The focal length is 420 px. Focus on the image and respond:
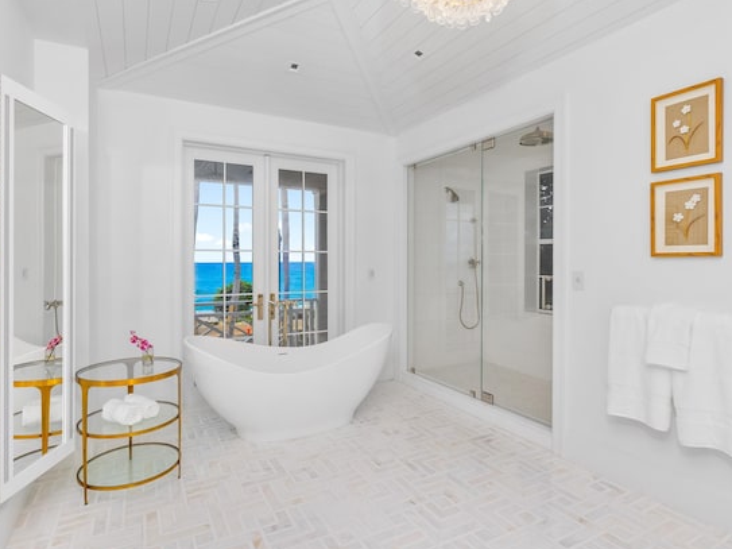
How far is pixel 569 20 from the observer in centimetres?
230

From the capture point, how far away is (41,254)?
189cm

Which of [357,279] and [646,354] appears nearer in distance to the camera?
[646,354]

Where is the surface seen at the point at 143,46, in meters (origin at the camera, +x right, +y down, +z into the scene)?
(-1.38, -1.41, 2.57)

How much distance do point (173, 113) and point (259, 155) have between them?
75cm

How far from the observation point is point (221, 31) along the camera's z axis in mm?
2590

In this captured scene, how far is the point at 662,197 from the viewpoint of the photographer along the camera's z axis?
209cm

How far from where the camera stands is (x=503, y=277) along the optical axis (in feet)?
10.2

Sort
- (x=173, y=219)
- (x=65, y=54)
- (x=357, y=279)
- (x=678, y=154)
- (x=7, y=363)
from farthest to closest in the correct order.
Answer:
(x=357, y=279), (x=173, y=219), (x=65, y=54), (x=678, y=154), (x=7, y=363)

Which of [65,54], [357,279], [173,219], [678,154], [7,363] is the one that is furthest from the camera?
[357,279]

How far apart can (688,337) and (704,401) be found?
0.89 ft

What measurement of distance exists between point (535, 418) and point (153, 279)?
289cm

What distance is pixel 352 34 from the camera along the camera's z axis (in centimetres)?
283

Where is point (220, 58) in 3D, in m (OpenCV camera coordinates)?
(-0.99, -1.46, 2.82)

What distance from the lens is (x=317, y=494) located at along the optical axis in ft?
7.01

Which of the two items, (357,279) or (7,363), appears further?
(357,279)

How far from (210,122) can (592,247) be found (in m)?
2.88

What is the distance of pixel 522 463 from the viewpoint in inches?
98.4

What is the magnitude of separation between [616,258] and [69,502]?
303 cm

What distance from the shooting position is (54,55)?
2506 millimetres

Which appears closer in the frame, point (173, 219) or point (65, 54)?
point (65, 54)

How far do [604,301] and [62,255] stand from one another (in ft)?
9.27

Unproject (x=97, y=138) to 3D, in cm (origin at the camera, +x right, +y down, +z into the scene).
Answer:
(-192, -97, 295)
